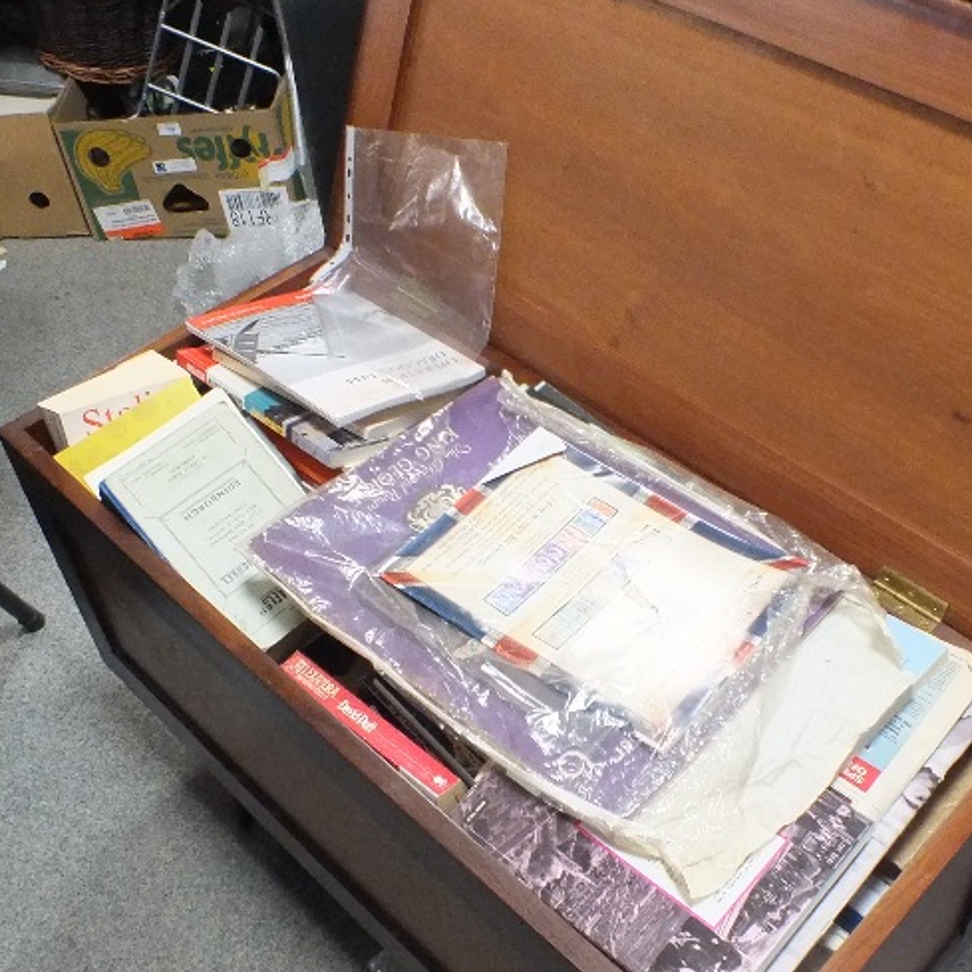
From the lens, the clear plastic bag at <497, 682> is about 1.11 m away.
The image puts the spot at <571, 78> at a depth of 1.29 m.
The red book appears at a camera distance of 1.14 m.
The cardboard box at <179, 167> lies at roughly 2.49 m from the camera.
